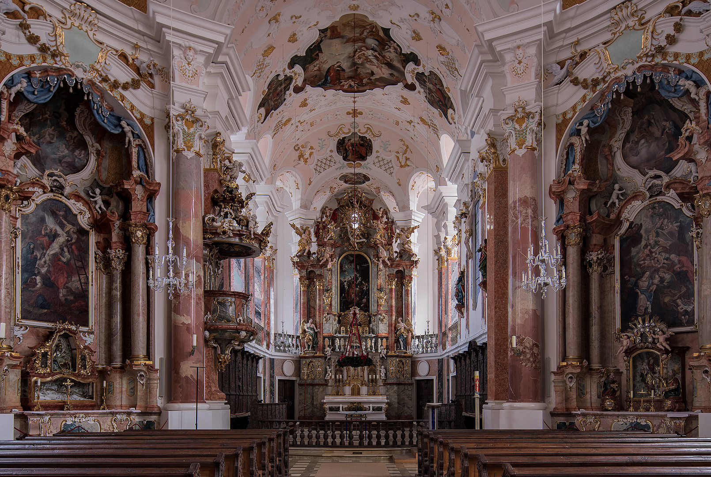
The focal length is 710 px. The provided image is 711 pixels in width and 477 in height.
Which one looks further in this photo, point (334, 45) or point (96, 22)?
point (334, 45)

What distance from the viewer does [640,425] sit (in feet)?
35.0

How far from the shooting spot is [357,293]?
26.6m

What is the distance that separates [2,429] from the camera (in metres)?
9.70

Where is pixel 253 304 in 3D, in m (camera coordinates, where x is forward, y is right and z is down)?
(21.22, -3.05, 1.99)

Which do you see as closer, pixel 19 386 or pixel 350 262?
pixel 19 386

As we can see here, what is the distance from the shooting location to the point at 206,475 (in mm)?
6148

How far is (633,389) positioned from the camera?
1151 cm

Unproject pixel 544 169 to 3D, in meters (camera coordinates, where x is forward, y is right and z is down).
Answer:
(12.74, 3.39, -1.24)

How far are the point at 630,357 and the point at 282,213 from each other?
56.5 feet

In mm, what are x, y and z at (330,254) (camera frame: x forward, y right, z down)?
(26609, -937, 589)

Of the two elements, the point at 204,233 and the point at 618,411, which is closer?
the point at 618,411

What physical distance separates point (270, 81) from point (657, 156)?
10173 mm

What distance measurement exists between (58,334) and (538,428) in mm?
7983

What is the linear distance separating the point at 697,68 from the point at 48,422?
10843 millimetres

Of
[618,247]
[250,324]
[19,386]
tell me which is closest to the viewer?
[19,386]

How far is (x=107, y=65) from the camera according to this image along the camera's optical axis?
12.0 m

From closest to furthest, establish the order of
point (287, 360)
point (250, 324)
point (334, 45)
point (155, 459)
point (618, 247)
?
point (155, 459), point (618, 247), point (250, 324), point (334, 45), point (287, 360)

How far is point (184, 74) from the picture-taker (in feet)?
42.3

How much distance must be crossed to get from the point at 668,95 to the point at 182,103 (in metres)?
8.18

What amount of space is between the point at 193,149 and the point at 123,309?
10.2 feet

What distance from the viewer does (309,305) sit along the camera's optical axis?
2675 centimetres

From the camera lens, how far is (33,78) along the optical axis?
426 inches
